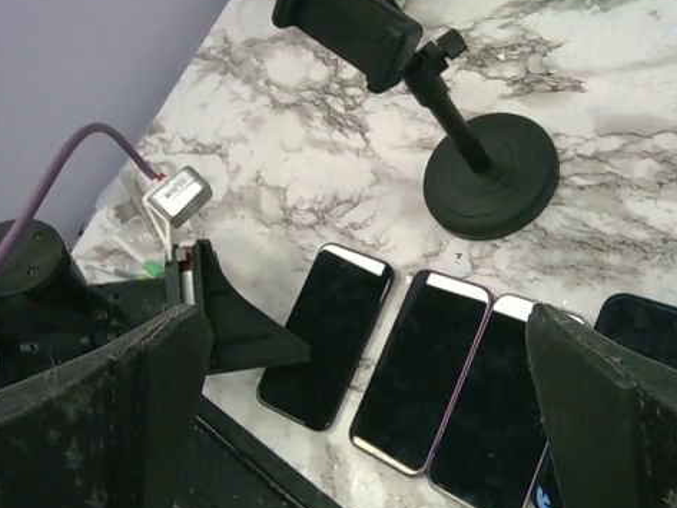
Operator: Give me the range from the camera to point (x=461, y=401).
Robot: 38.9 centimetres.
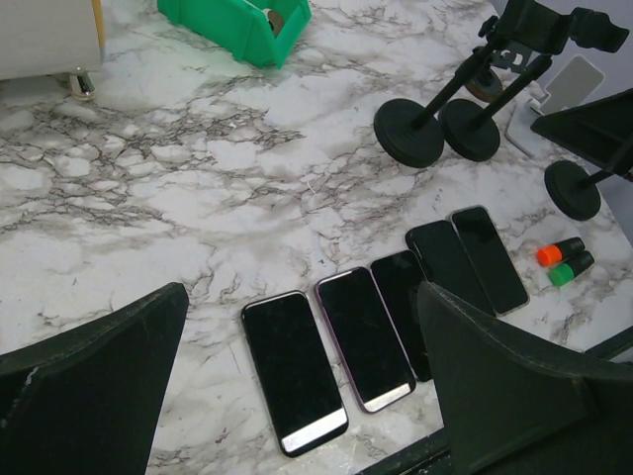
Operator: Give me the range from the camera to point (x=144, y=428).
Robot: 11.3 centimetres.
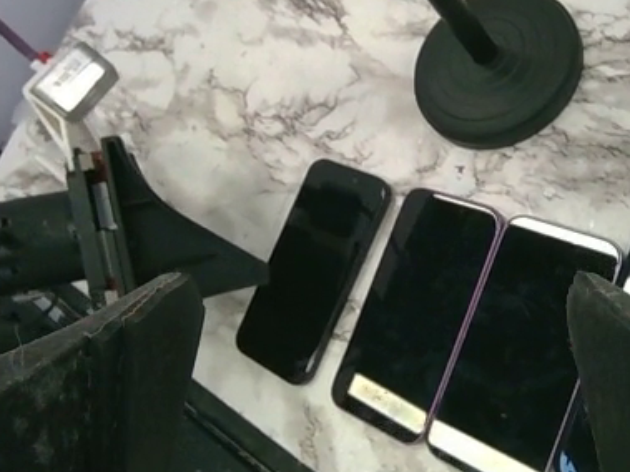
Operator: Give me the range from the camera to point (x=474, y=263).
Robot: 37.5 centimetres.
